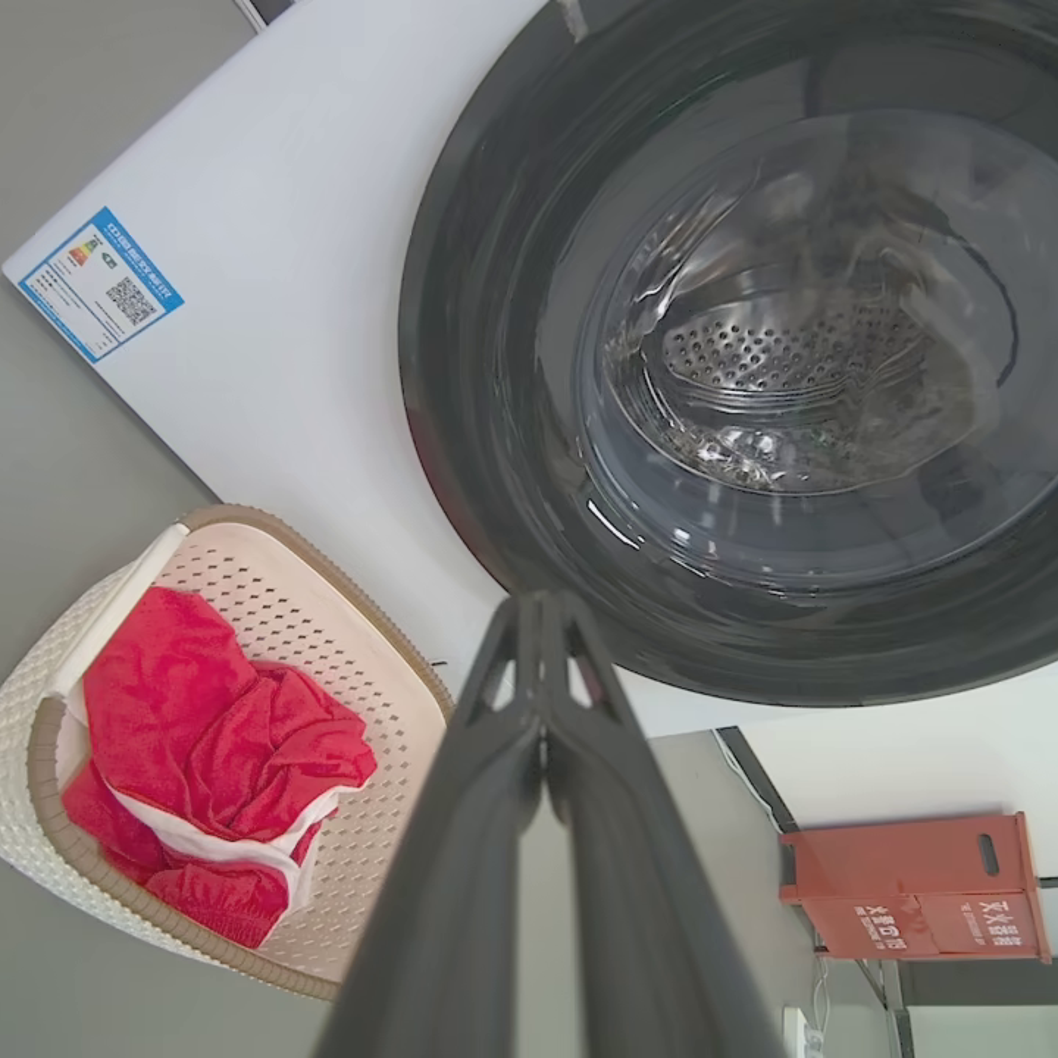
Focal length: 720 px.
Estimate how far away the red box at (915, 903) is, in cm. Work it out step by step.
Actual size ~ 32.3 cm
Opposite edges: (911, 818), (918, 959)
Size in pixels = sqrt((918 - 911)**2 + (959 - 818)**2) = 141 px
Depth = focal length * actual size / size in pixels = 720 * 32.3 / 141 = 164.9 cm
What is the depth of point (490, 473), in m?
0.481
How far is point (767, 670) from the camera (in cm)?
53.7
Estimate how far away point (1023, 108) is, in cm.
30.9
